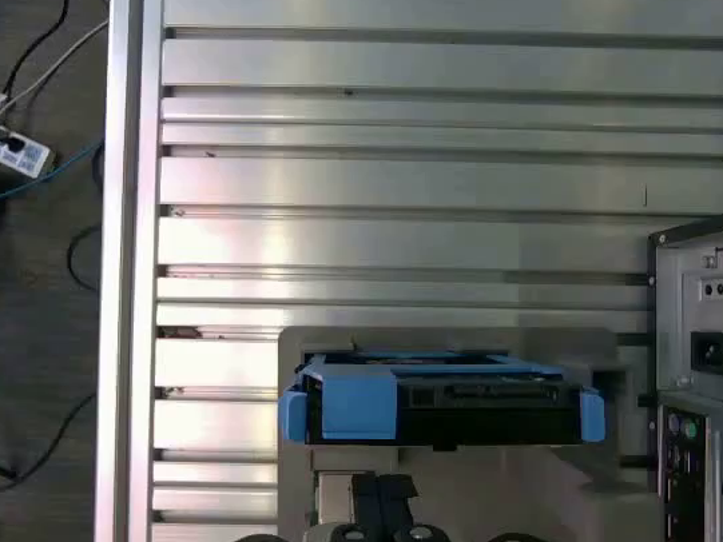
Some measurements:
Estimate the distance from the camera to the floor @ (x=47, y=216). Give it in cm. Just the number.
117.2
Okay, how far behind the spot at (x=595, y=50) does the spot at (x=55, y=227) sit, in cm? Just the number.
80.5
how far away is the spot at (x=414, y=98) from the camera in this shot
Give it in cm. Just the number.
36.1
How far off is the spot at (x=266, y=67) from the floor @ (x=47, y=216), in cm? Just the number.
103.9
